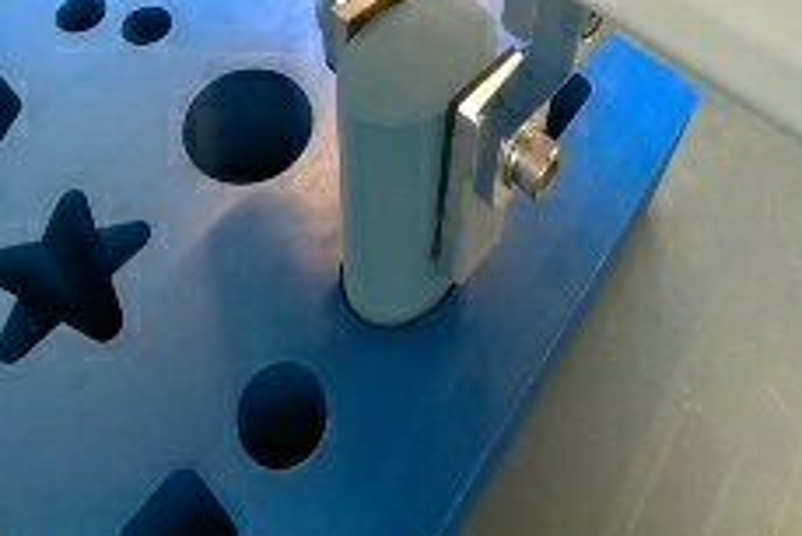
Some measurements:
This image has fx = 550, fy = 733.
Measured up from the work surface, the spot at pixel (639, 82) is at 4.8 centimetres.
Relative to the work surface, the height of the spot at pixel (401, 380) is 4.8 centimetres.
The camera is 17.3 centimetres above the work surface.
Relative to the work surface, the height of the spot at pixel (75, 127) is 4.8 centimetres.
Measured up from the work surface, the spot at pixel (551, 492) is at 0.0 centimetres.
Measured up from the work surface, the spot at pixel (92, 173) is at 4.8 centimetres.
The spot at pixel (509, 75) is 10.2 centimetres above the work surface.
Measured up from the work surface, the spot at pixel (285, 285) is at 4.8 centimetres.
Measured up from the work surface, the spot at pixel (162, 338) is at 4.8 centimetres.
